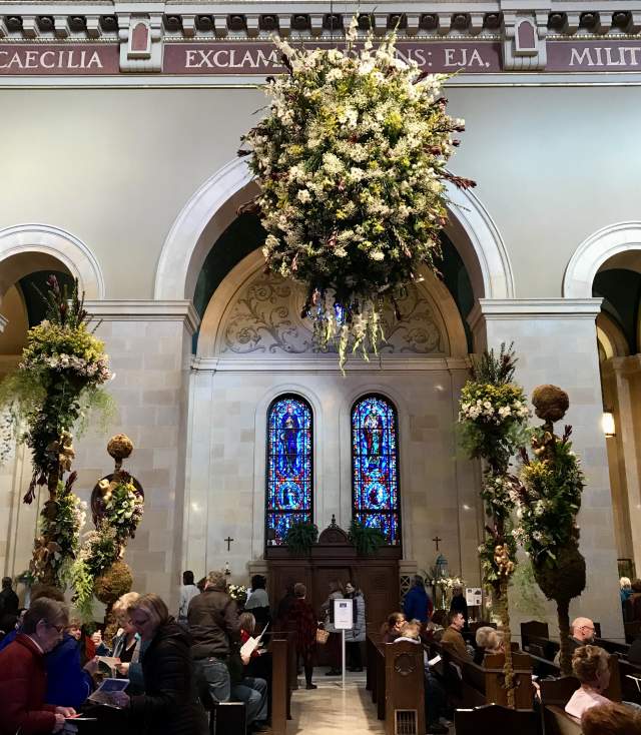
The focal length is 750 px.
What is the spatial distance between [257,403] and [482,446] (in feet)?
28.3

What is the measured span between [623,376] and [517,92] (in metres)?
6.27

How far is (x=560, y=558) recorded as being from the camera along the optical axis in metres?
6.16

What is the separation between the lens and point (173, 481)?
32.9ft

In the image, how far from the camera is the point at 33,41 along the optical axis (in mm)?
11742

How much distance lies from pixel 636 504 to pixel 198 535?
8.30m

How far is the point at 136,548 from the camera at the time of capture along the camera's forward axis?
977 centimetres

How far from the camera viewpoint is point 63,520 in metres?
6.77

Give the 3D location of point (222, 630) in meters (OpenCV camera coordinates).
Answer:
(-0.80, 2.15, 6.16)

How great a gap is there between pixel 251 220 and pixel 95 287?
150 inches

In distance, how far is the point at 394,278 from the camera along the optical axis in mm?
5062

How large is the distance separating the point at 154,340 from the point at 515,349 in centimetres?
505

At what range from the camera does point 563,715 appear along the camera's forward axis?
408cm

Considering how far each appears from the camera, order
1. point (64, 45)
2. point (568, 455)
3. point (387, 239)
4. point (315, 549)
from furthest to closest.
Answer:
point (315, 549) > point (64, 45) > point (568, 455) > point (387, 239)

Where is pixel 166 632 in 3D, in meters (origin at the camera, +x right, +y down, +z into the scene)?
(-0.75, 1.30, 3.70)

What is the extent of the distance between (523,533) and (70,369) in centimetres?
418

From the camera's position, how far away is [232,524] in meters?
14.7

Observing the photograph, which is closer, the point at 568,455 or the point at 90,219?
the point at 568,455

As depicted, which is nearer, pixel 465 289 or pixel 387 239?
pixel 387 239

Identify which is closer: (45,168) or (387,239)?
(387,239)

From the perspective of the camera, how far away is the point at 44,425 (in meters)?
6.75

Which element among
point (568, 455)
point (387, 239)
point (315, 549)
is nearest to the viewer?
point (387, 239)

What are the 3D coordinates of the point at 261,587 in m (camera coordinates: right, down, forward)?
(-0.90, 3.39, 11.60)
